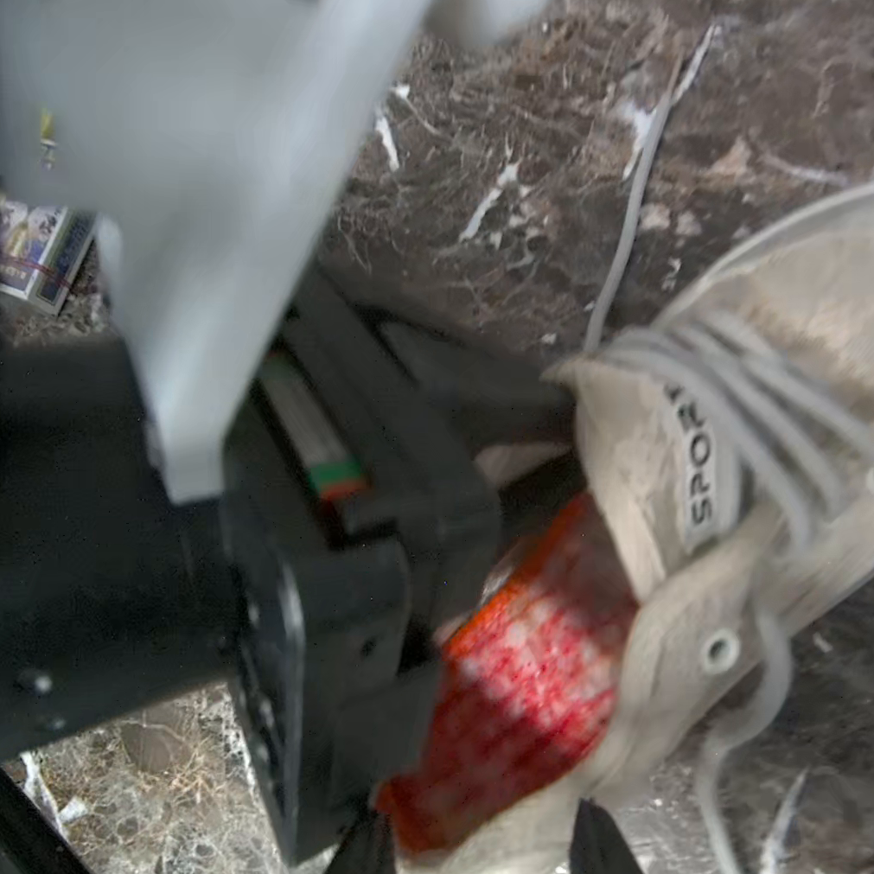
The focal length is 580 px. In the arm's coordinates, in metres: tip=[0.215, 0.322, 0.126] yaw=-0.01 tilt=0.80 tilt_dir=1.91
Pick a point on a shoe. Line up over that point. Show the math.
Shoe: at (814, 404)
Where the gripper would land: (588, 747)
Gap right in the image ≈ 0.066 m
Gap up in the image ≈ 0.079 m
Image right, in the arm's axes = (cos(yaw), sin(yaw)) = (cos(-0.01), sin(-0.01)) = (1.000, -0.010)
Image up, in the arm's axes = (-sin(yaw), cos(yaw)) = (0.010, 1.000)
Move = gap right * image right + gap up * image up = 0.066 * (1.000, -0.010) + 0.079 * (0.010, 1.000) = (0.067, 0.078) m
New position = tip + move = (0.215, 0.322) + (0.067, 0.078) = (0.282, 0.400) m
Length of the move = sqrt(0.067^2 + 0.078^2) = 0.103 m
Lined up before the move (within 0.02 m)? 0.103 >= 0.02, so no
